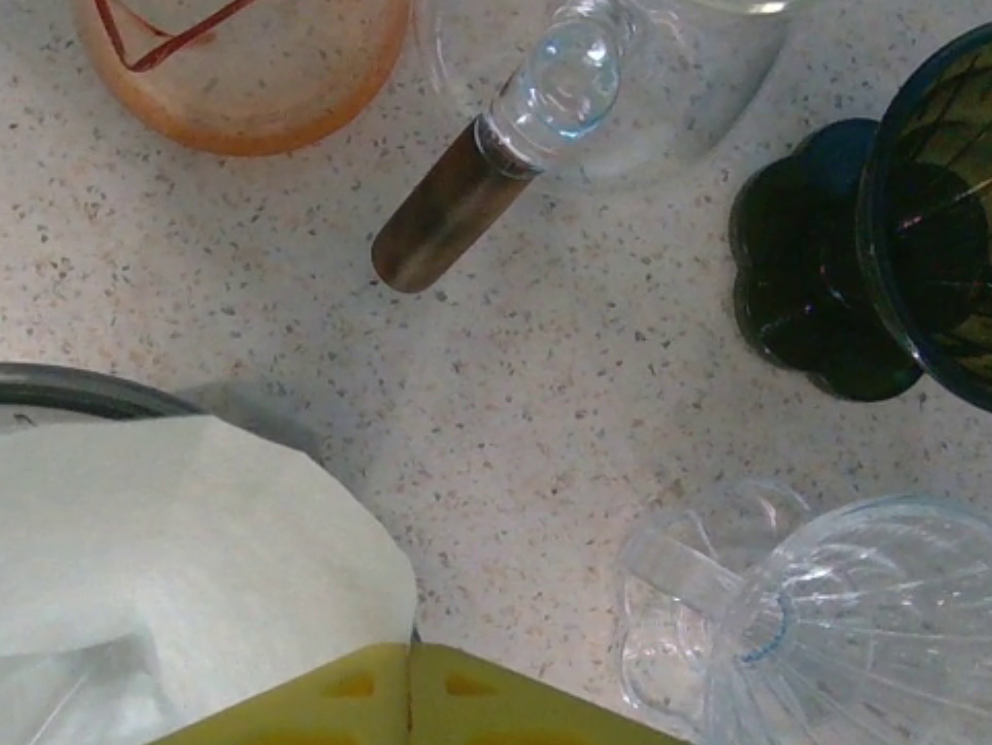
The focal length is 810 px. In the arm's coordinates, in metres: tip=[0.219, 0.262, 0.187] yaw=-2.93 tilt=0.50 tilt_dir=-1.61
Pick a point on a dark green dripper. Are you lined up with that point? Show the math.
Dark green dripper: at (943, 223)
Where the gripper would land: (338, 505)
Offset right in the image: about 0.198 m
Offset up in the image: about 0.089 m
Image right, in the arm's axes = (cos(yaw), sin(yaw)) = (cos(-2.93), sin(-2.93)) = (-0.978, -0.210)
Image up, in the arm's axes = (-sin(yaw), cos(yaw)) = (0.210, -0.978)
Move = offset right * image right + offset up * image up = 0.198 * (-0.978, -0.210) + 0.089 * (0.210, -0.978) = (-0.175, -0.129) m
Target = tip + move = (0.219, 0.262) + (-0.175, -0.129) = (0.044, 0.133) m
Distance to move = sqrt((-0.175)^2 + (-0.129)^2) = 0.217 m
Lined up (within 0.02 m)? 0.217 >= 0.02, so no
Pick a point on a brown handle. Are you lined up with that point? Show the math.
Brown handle: at (448, 223)
Where the gripper would land: (338, 505)
Offset right in the image: about 0.026 m
Offset up in the image: about 0.079 m
Image right, in the arm's axes = (cos(yaw), sin(yaw)) = (cos(-2.93), sin(-2.93)) = (-0.978, -0.210)
Image up, in the arm's axes = (-sin(yaw), cos(yaw)) = (0.210, -0.978)
Move = offset right * image right + offset up * image up = 0.026 * (-0.978, -0.210) + 0.079 * (0.210, -0.978) = (-0.009, -0.083) m
Target = tip + move = (0.219, 0.262) + (-0.009, -0.083) = (0.210, 0.179) m
Distance to move = sqrt((-0.009)^2 + (-0.083)^2) = 0.083 m
Lined up (within 0.02 m)? 0.083 >= 0.02, so no
